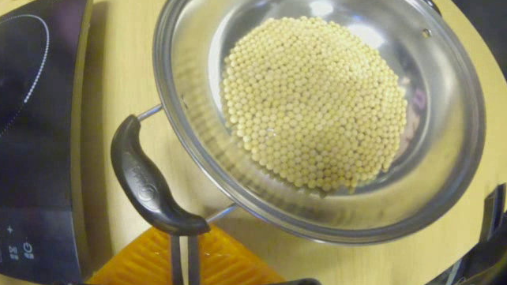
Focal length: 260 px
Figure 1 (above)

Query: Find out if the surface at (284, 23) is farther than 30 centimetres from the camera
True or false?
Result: False.
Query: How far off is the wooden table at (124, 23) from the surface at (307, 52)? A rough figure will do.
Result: 21 centimetres.
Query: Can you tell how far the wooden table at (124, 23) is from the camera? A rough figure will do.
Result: 24 centimetres.
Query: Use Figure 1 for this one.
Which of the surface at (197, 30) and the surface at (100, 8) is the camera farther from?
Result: The surface at (100, 8).
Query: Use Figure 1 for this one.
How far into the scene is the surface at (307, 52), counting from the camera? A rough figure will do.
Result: 23 centimetres.
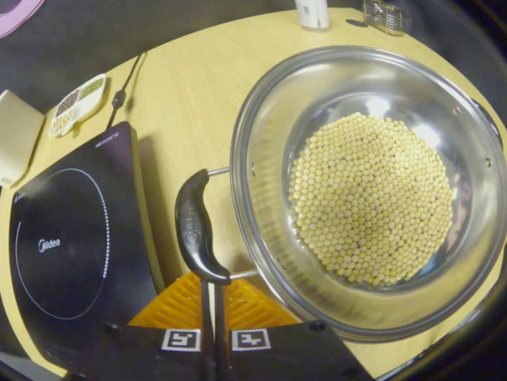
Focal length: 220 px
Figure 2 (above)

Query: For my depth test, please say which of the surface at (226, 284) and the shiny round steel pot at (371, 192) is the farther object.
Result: The shiny round steel pot at (371, 192).
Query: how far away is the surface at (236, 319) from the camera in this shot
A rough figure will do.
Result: 9 centimetres.
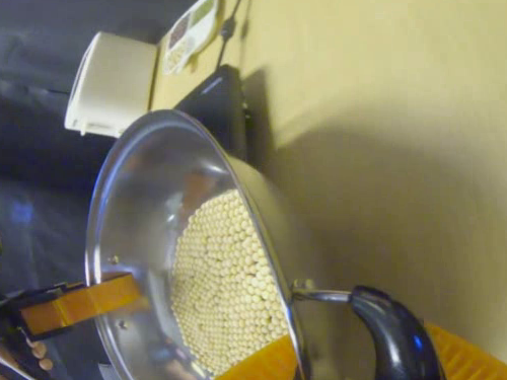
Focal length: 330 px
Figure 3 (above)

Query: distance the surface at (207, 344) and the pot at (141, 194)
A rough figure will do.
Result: 16 centimetres.
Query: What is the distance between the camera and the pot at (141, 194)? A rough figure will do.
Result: 30 centimetres.
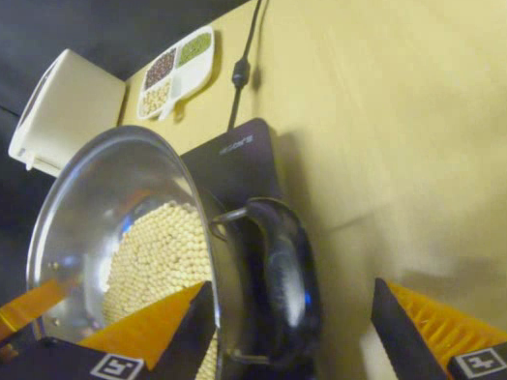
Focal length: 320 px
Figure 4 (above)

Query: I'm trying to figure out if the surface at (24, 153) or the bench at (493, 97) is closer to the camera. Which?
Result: The bench at (493, 97).
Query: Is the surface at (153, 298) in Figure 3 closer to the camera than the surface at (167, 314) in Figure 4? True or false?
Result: False.
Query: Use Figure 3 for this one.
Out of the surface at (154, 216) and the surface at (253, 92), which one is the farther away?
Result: The surface at (253, 92).
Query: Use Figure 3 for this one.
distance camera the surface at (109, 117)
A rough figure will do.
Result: 60 centimetres.
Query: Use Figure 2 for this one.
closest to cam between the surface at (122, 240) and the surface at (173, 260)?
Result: The surface at (122, 240).
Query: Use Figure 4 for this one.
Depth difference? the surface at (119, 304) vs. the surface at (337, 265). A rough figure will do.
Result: 6 centimetres.
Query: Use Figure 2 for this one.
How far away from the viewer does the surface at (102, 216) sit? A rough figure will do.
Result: 16 centimetres.
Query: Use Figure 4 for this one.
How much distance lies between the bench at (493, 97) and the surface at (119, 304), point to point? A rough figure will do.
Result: 42 centimetres.
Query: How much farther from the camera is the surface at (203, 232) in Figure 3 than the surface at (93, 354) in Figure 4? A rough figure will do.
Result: 19 centimetres.
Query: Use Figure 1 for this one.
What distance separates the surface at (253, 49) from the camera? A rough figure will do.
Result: 22 centimetres.
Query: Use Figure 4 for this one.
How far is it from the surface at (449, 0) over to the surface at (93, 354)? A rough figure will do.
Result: 42 centimetres.
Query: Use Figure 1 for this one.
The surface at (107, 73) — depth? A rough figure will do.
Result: 22 centimetres.
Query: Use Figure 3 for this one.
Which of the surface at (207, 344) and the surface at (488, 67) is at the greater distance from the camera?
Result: The surface at (207, 344).
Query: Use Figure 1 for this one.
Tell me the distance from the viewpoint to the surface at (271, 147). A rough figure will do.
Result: 20 centimetres.
